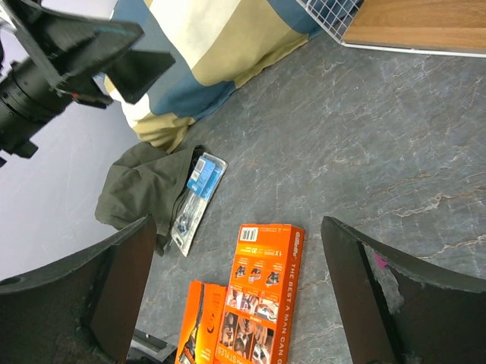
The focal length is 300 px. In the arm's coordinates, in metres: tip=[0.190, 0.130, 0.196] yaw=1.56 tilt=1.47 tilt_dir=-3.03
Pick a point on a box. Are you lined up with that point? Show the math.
Box: at (262, 290)
Going straight down, the gripper lands at: (412, 277)
Gap right in the picture ≈ -0.160 m
Gap up in the picture ≈ 0.013 m, after correcting for the viewing angle (in raw pixels, the point is below the landing spot)
Picture right, in the arm's axes = (cos(yaw), sin(yaw)) = (cos(1.56), sin(1.56)) = (0.011, 1.000)
Picture up, in the arm's axes = (-sin(yaw), cos(yaw)) = (-1.000, 0.011)
Move = gap right · picture right + gap up · picture up = -0.160 · (0.011, 1.000) + 0.013 · (-1.000, 0.011) = (-0.015, -0.160) m
Target = tip + move = (0.190, 0.130) + (-0.015, -0.160) = (0.175, -0.030) m
Distance to move = √((-0.015)² + (-0.160)²) = 0.161 m
Lined up (within 0.02 m)? 0.161 ≥ 0.02, so no
